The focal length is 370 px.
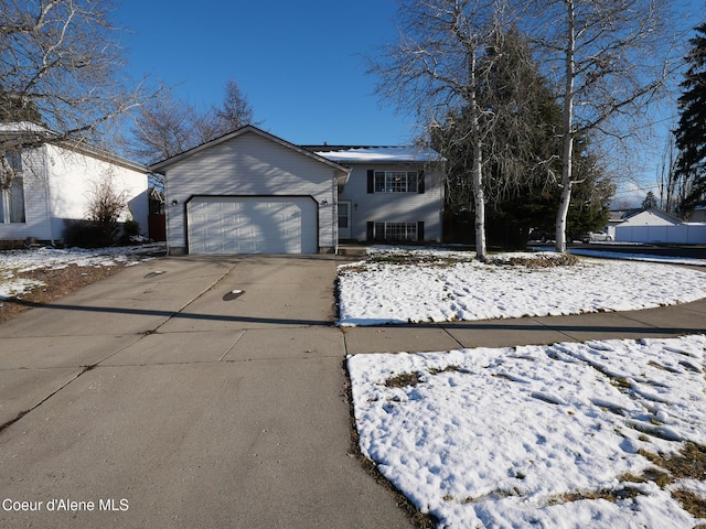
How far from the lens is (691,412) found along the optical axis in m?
3.14

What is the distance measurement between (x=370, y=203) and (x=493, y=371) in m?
17.7

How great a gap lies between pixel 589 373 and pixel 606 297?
15.0ft

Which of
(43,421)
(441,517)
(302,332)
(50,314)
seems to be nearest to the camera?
(441,517)

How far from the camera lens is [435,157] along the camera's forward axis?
1436 centimetres

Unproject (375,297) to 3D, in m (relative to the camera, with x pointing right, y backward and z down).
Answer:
(0.46, -7.67, 0.67)

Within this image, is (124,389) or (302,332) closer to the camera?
(124,389)

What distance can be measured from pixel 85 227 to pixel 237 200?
26.2ft

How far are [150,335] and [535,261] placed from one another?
36.0 ft

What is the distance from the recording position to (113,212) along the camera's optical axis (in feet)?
57.7

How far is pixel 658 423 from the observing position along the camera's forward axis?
3.00m

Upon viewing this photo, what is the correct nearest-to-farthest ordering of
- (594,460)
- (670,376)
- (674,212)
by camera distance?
(594,460) < (670,376) < (674,212)

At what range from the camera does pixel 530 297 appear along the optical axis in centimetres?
764

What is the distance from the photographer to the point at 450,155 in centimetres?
1425

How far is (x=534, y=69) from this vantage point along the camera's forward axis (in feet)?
41.2

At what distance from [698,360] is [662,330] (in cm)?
147

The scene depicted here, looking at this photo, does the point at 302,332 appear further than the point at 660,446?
Yes

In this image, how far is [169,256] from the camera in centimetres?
1366

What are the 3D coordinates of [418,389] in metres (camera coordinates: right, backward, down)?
(0.65, -3.73, 1.25)

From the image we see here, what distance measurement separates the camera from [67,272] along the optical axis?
10.1 metres

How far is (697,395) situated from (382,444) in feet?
9.88

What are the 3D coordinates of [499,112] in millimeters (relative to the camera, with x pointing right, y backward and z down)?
(4511, -11531, -4681)

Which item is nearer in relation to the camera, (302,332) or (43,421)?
(43,421)
